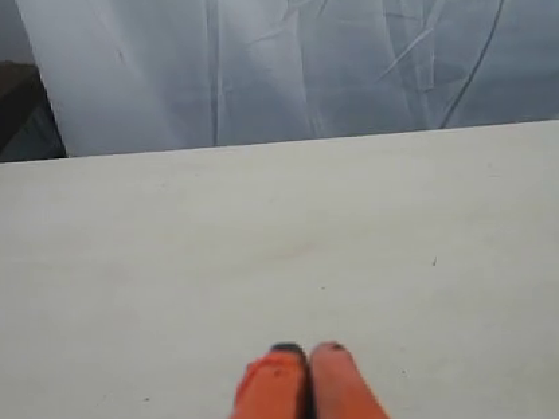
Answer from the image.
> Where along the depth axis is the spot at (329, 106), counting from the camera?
around 32.4 inches
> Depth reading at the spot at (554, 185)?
around 22.0 inches
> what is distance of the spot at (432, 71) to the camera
around 31.2 inches
